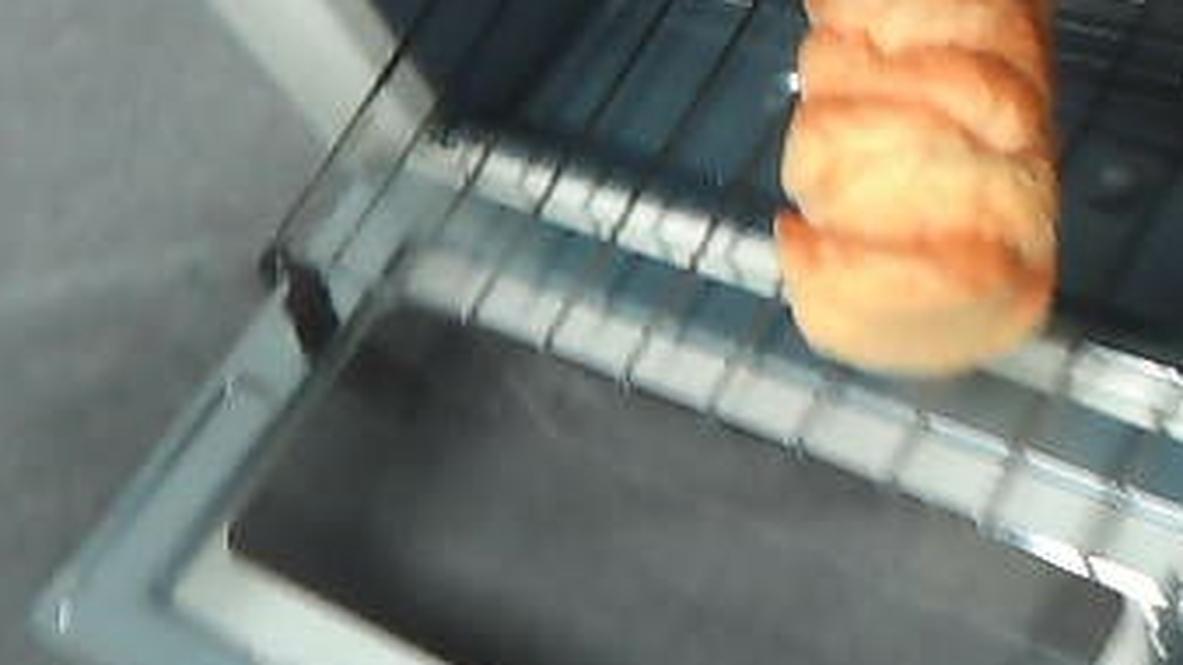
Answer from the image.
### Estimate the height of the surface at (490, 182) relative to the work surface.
4 centimetres

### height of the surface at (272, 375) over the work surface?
3 centimetres

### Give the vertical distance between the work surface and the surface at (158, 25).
0 centimetres

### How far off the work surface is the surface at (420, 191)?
3 centimetres

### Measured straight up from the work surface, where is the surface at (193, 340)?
0 centimetres

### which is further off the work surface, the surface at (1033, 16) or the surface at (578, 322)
the surface at (1033, 16)

